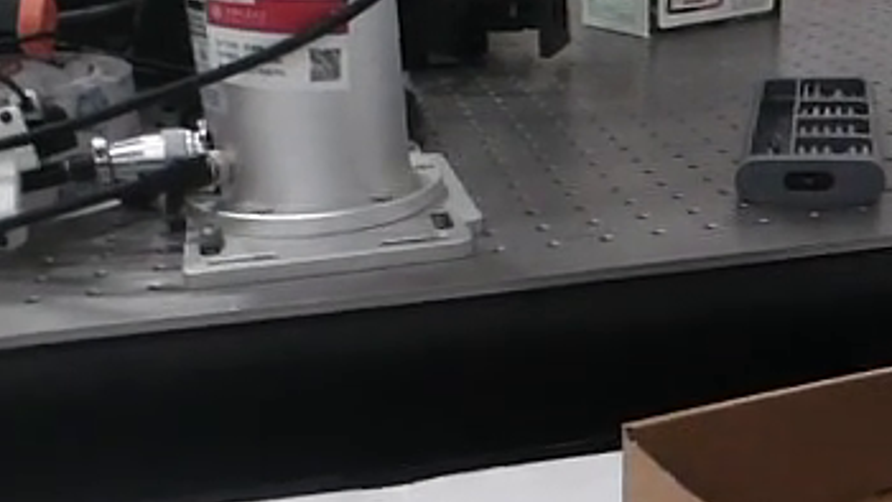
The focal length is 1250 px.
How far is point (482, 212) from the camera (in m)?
0.60
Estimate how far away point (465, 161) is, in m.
0.69
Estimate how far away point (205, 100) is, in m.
0.56
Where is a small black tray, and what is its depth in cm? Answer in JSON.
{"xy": [816, 138], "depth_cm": 62.0}
